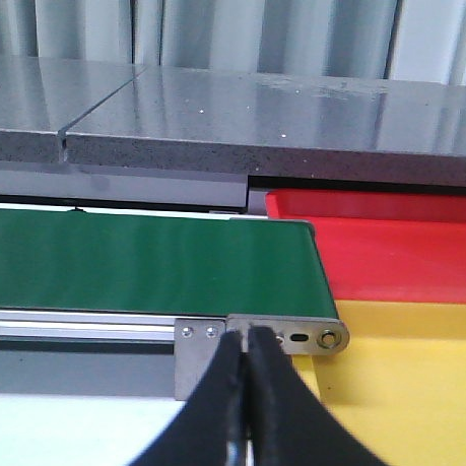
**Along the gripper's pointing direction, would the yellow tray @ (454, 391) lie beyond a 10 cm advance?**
yes

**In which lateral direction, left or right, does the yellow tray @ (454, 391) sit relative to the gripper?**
right

